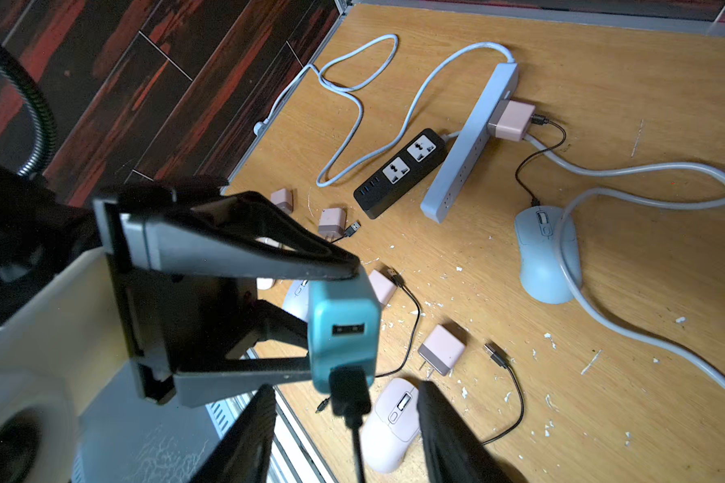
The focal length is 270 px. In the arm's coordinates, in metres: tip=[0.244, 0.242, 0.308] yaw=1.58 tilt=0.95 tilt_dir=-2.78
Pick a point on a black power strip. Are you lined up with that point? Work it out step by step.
Black power strip: at (400, 173)
Spot straight below the gripper: (354, 399)
Error right in the picture ≈ -0.030 m, after correcting for the viewing angle (in raw pixels, the point is right of the landing spot)
Error up in the picture ≈ 0.272 m
Picture right, in the arm's axes = (cos(yaw), sin(yaw)) = (cos(1.58), sin(1.58)) = (-0.009, 1.000)
Picture up, in the arm's axes = (-sin(yaw), cos(yaw)) = (-1.000, -0.009)
Move = error right · picture right + error up · picture up = -0.030 · (-0.009, 1.000) + 0.272 · (-1.000, -0.009) = (-0.272, -0.032) m
New position = tip + move = (0.244, 0.242) + (-0.272, -0.032) = (-0.028, 0.210) m
Length of the move = √((-0.272)² + (-0.032)²) = 0.274 m
Lined up (within 0.02 m)? 0.274 ≥ 0.02, so no
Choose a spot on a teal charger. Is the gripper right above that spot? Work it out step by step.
Teal charger: at (343, 325)
Spot straight below the gripper: (354, 399)
Error right in the picture ≈ -0.003 m
Error up in the picture ≈ 0.023 m
Picture right, in the arm's axes = (cos(yaw), sin(yaw)) = (cos(1.58), sin(1.58)) = (-0.009, 1.000)
Picture up, in the arm's axes = (-sin(yaw), cos(yaw)) = (-1.000, -0.009)
Move = error right · picture right + error up · picture up = -0.003 · (-0.009, 1.000) + 0.023 · (-1.000, -0.009) = (-0.023, -0.003) m
New position = tip + move = (0.244, 0.242) + (-0.023, -0.003) = (0.221, 0.239) m
Length of the move = √((-0.023)² + (-0.003)²) = 0.023 m
Lined up (within 0.02 m)? 0.023 ≥ 0.02, so no
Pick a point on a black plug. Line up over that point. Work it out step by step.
Black plug: at (349, 393)
Spot straight below the gripper: (354, 399)
Error right in the picture ≈ -0.003 m
Error up in the picture ≈ 0.002 m
Picture right, in the arm's axes = (cos(yaw), sin(yaw)) = (cos(1.58), sin(1.58)) = (-0.009, 1.000)
Picture up, in the arm's axes = (-sin(yaw), cos(yaw)) = (-1.000, -0.009)
Move = error right · picture right + error up · picture up = -0.003 · (-0.009, 1.000) + 0.002 · (-1.000, -0.009) = (-0.002, -0.003) m
New position = tip + move = (0.244, 0.242) + (-0.002, -0.003) = (0.242, 0.239) m
Length of the move = √((-0.002)² + (-0.003)²) = 0.004 m
Lined up before the move (within 0.02 m)? 0.004 < 0.02, so yes
